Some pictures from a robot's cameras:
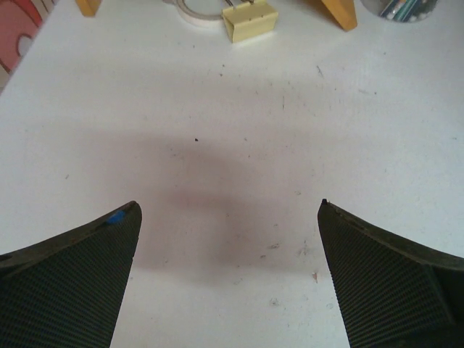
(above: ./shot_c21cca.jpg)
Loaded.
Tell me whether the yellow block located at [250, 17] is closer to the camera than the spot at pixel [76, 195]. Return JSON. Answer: {"answer": false}
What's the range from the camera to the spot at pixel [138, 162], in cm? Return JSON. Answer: {"answer_cm": 24.1}
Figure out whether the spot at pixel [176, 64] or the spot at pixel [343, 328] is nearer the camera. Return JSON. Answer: {"answer": "spot at pixel [343, 328]"}
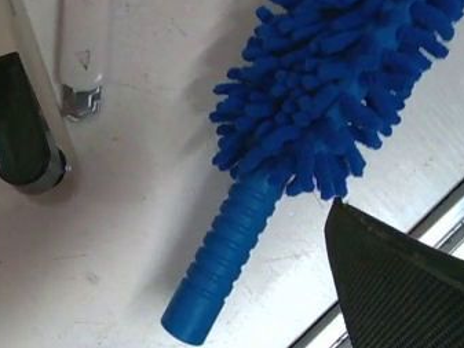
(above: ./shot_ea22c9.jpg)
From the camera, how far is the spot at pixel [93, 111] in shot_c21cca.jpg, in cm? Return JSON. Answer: {"answer_cm": 26.3}
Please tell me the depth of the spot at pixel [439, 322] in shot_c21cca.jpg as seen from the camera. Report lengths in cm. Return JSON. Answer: {"answer_cm": 6.6}
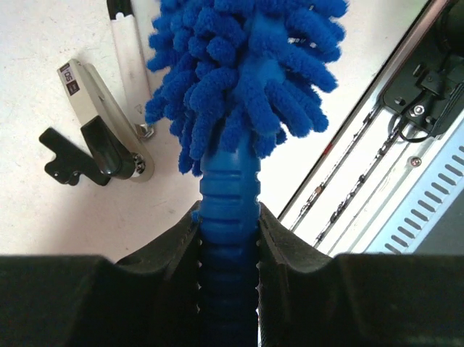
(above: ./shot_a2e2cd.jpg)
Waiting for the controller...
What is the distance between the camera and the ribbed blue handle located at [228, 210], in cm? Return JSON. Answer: {"answer_cm": 11.4}
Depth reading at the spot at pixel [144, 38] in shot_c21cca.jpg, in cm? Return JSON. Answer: {"answer_cm": 30.5}
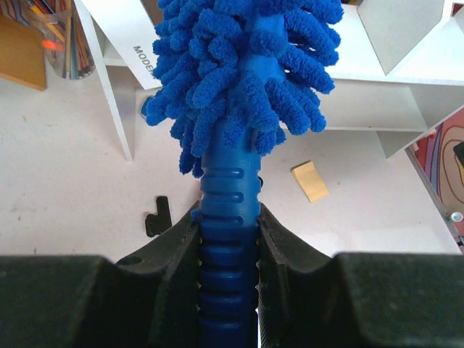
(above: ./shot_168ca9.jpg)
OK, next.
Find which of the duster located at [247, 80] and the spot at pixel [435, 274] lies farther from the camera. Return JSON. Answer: {"answer": "duster located at [247, 80]"}
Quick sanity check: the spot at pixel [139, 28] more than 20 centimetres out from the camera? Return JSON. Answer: {"answer": true}
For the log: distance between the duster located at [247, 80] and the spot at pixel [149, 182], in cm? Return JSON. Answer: {"answer_cm": 45.8}
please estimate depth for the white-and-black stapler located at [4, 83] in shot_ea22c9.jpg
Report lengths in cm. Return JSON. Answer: {"answer_cm": 24.2}
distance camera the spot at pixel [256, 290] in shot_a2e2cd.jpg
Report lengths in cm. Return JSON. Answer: {"answer_cm": 11.7}
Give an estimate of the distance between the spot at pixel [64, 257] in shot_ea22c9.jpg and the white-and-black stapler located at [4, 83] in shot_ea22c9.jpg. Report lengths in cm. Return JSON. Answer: {"answer_cm": 10.5}
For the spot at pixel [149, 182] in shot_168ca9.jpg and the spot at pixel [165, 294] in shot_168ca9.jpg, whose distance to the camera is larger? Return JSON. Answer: {"answer": "spot at pixel [149, 182] in shot_168ca9.jpg"}
